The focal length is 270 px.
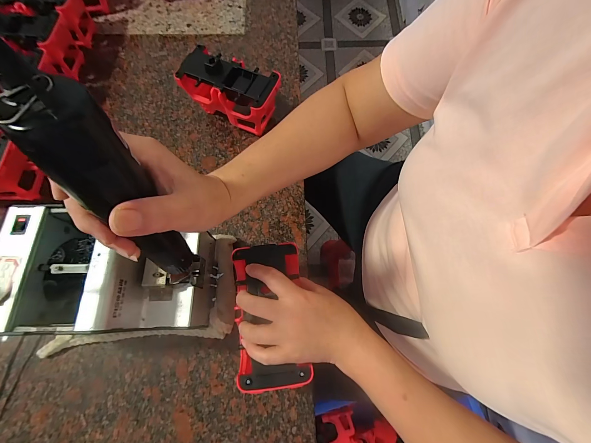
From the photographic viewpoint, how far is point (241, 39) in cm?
57.1

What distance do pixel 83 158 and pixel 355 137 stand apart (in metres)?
0.276

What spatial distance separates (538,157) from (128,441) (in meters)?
0.501

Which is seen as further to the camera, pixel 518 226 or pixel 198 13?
pixel 198 13

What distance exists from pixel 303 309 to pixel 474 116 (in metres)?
0.222

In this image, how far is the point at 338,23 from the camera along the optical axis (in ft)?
5.167

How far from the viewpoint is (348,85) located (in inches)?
11.90

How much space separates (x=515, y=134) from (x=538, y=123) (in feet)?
0.042

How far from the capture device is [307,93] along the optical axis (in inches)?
56.30

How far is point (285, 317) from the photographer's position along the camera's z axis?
0.272 metres

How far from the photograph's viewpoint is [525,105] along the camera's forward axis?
0.166 meters

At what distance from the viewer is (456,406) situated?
252mm

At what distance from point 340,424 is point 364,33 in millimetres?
1877

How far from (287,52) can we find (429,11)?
39.0 cm

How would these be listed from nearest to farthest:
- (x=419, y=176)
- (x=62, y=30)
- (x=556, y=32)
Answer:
(x=556, y=32)
(x=419, y=176)
(x=62, y=30)

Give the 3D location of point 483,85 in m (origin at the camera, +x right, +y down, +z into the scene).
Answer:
(0.131, -0.095, 0.186)

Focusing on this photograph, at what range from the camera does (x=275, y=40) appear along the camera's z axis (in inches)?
22.43

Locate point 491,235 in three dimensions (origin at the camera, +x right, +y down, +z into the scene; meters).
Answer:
(0.134, 0.010, 0.182)

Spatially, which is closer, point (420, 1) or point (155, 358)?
point (155, 358)

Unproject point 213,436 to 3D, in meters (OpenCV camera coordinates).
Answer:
(-0.103, 0.268, 0.332)

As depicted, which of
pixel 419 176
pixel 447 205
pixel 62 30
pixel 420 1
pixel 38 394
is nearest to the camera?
pixel 447 205

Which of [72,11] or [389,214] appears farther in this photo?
[72,11]

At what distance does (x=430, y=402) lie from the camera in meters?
0.249
